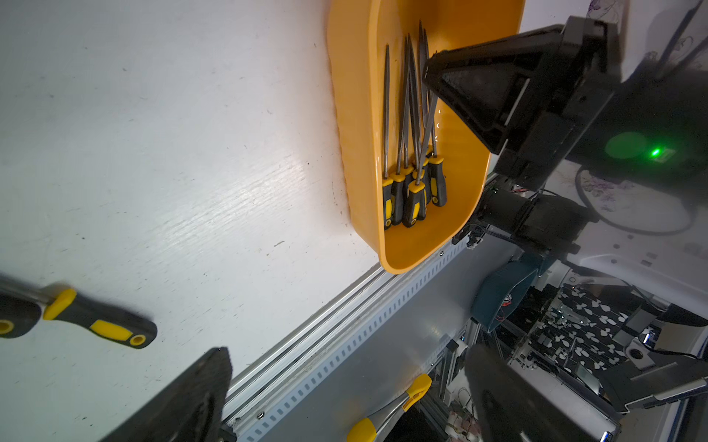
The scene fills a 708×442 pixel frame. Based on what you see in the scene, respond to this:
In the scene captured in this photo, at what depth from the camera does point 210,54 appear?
146 mm

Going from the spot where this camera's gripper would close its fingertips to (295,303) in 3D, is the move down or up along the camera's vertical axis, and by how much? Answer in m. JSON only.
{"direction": "down", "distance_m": 0.039}

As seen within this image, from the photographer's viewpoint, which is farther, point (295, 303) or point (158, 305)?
point (295, 303)

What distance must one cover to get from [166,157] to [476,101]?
21.2 cm

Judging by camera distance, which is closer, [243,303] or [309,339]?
[243,303]

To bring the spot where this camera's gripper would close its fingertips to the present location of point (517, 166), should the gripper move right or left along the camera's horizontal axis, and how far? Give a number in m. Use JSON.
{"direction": "right", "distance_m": 0.109}

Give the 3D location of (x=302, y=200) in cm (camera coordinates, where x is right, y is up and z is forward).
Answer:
(-4.3, 1.4, 22.5)

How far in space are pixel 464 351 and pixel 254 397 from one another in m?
0.821

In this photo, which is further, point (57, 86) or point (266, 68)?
point (266, 68)

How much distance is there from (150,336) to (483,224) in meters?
0.488

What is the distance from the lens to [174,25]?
13.2 cm

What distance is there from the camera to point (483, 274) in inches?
26.01

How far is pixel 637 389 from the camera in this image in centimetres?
57.4

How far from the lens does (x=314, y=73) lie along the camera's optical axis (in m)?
0.186

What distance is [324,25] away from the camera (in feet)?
0.579

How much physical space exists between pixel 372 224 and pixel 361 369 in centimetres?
33.8

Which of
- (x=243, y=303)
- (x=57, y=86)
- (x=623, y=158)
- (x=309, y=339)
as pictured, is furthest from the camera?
(x=309, y=339)

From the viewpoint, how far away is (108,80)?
125mm

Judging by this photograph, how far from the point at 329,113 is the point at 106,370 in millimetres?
250

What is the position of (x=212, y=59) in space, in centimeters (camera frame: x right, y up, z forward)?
(-8.2, 8.8, 14.7)

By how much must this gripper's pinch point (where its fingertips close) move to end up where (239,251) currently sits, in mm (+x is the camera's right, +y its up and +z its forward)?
(-93, 24, 113)

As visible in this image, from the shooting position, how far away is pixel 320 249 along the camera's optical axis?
0.265 meters

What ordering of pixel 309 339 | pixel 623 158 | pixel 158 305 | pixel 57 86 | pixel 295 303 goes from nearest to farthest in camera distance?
pixel 57 86
pixel 623 158
pixel 158 305
pixel 295 303
pixel 309 339

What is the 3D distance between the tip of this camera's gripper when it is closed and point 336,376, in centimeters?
36.0

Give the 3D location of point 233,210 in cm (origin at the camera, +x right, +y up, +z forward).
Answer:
(-9.0, 0.6, 19.1)

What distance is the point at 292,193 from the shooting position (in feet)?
0.711

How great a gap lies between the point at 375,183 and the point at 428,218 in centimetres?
14.4
